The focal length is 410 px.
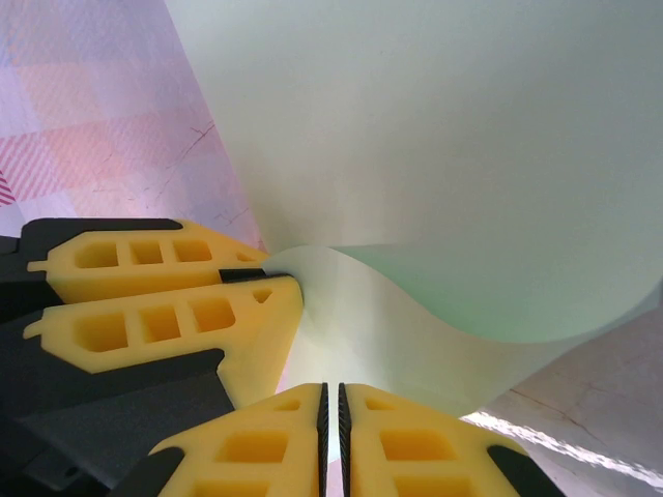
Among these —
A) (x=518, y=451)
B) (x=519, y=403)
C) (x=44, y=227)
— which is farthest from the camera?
(x=44, y=227)

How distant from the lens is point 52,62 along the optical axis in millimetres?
209

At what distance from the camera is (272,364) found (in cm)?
10.6

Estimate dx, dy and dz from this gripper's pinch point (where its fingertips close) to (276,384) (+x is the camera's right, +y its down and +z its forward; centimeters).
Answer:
(-1.5, 0.2, 1.8)

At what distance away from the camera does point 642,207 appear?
5.5 cm

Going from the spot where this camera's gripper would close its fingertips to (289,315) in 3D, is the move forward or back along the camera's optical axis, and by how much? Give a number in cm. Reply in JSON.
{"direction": "forward", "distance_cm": 1.9}

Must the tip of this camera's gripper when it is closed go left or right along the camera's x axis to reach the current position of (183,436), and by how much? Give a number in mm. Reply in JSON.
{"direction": "left", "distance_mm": 25}

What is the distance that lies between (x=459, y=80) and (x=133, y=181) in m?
0.168

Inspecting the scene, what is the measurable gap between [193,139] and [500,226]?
104 millimetres

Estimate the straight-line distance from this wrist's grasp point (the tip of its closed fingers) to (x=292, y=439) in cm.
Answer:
2.9

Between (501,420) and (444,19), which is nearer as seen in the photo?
(444,19)

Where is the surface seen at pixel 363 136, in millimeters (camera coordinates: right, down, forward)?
(8, -24, 84)

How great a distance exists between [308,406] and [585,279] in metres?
0.052

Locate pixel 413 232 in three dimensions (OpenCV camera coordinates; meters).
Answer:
(0.018, -0.004, 0.084)

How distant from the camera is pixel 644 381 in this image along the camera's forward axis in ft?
0.207

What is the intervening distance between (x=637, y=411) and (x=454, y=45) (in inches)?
2.61

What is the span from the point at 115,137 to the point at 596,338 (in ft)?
0.644

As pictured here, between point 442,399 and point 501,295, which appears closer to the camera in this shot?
point 501,295

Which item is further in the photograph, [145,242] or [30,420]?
[145,242]

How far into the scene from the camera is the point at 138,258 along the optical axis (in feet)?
0.359

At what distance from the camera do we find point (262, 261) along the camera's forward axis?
11.7cm

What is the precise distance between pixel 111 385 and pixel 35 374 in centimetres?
1.3

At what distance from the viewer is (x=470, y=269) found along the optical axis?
0.255ft

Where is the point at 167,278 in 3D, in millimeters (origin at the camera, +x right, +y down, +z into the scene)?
(-40, 7, 103)

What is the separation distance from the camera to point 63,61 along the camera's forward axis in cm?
19.6

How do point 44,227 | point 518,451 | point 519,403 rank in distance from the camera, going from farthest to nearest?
point 44,227
point 519,403
point 518,451

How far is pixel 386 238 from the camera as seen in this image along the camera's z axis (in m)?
0.090
